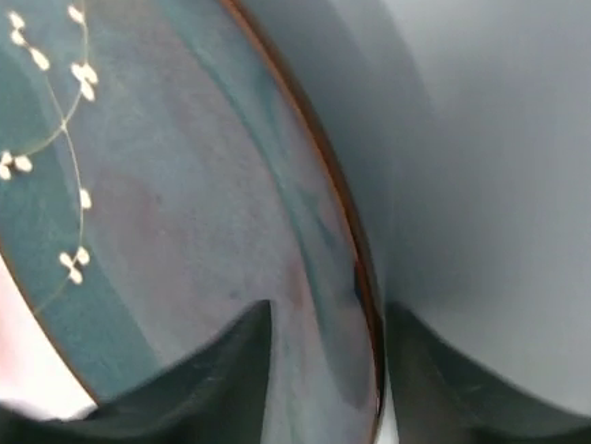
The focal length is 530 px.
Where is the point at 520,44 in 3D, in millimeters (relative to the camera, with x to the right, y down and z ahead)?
(47, -37, 110)

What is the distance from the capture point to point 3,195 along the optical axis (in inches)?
10.09

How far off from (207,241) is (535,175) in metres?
0.106

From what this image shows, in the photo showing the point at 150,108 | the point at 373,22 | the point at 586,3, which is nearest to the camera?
the point at 586,3

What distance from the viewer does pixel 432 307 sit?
14.7cm

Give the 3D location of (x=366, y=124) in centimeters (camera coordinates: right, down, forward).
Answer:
(1.9, -2.6, 14.1)

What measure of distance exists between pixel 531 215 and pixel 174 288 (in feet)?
0.439

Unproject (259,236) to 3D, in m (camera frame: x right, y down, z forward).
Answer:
(-0.011, 0.004, 0.163)

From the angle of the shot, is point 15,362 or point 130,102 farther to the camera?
point 15,362

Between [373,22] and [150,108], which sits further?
[150,108]

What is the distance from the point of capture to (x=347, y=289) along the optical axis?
0.150m

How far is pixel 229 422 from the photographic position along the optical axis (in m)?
0.087

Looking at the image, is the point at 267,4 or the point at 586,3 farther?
the point at 267,4

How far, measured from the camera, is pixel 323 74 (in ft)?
0.483

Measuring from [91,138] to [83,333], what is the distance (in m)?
0.101

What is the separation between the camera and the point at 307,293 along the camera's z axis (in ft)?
0.522

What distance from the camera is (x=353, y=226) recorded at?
14.7 cm

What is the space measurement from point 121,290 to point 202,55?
0.400ft

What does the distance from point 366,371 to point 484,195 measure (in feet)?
0.208

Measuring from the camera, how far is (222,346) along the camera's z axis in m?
0.107

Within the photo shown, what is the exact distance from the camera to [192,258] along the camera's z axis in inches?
7.50

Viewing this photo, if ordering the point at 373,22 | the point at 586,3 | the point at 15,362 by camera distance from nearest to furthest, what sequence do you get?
the point at 586,3 → the point at 373,22 → the point at 15,362

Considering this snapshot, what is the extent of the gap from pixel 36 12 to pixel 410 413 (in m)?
0.182
